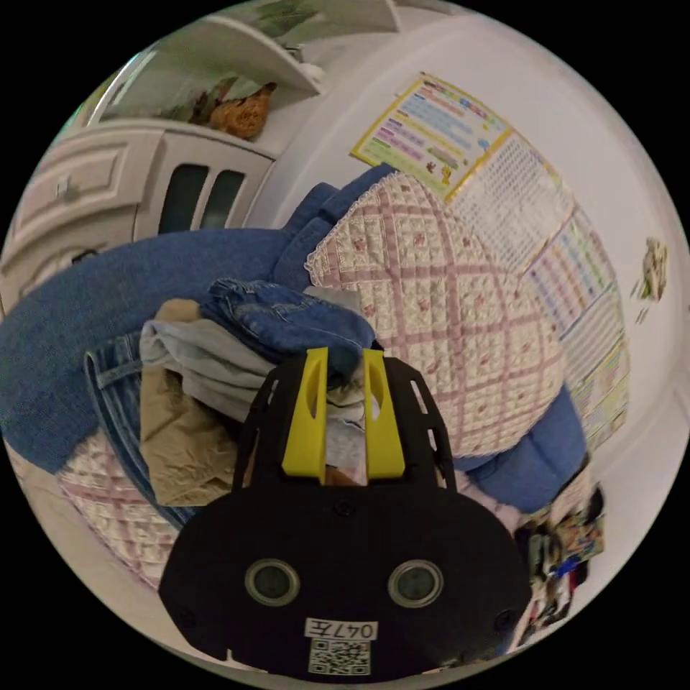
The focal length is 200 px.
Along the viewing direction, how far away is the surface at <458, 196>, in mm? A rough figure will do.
1254 millimetres or so.
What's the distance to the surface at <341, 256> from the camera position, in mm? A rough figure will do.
About 902 millimetres.
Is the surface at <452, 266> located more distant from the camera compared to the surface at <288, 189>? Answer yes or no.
No.
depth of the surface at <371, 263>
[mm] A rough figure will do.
It's roughly 904 millimetres from the lens.
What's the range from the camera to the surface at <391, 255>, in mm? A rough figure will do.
The camera is 880 millimetres from the surface at <391, 255>.
